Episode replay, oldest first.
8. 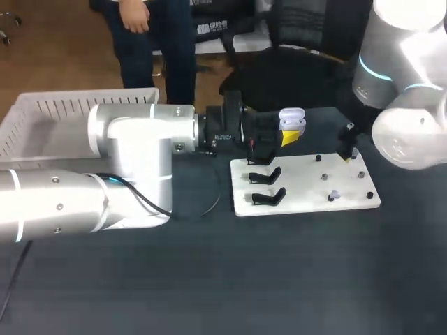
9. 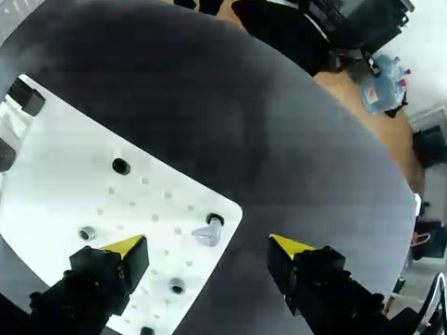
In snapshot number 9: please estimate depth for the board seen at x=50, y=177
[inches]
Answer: 4.6 inches.
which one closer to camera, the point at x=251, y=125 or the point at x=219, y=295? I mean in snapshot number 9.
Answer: The point at x=219, y=295.
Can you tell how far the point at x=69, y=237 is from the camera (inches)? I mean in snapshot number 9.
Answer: 4.5 inches.
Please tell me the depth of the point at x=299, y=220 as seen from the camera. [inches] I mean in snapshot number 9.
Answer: 6.8 inches.
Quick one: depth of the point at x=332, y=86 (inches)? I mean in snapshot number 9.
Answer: 49.2 inches.
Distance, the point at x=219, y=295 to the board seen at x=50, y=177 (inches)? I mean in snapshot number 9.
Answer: 7.0 inches.
